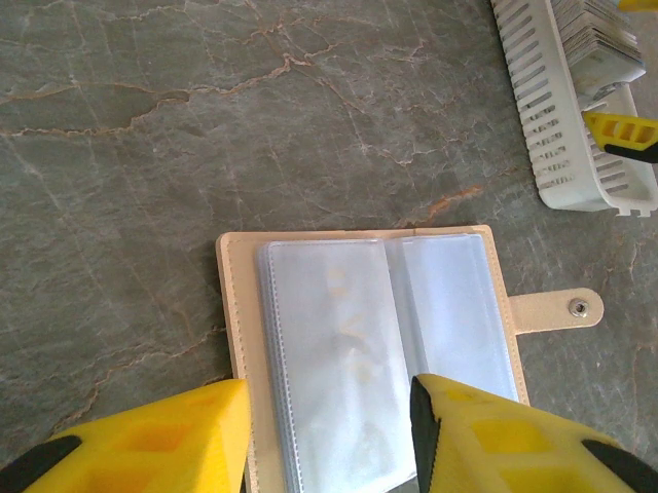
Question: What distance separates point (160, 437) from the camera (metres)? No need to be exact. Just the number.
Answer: 0.07

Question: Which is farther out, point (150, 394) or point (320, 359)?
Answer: point (320, 359)

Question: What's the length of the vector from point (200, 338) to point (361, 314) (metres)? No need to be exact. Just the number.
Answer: 0.06

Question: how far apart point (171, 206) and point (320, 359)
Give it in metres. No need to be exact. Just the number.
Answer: 0.07

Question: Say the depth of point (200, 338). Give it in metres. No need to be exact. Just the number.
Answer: 0.13

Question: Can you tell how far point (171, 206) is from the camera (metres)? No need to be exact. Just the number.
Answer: 0.14

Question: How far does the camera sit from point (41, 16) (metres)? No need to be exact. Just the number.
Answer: 0.13

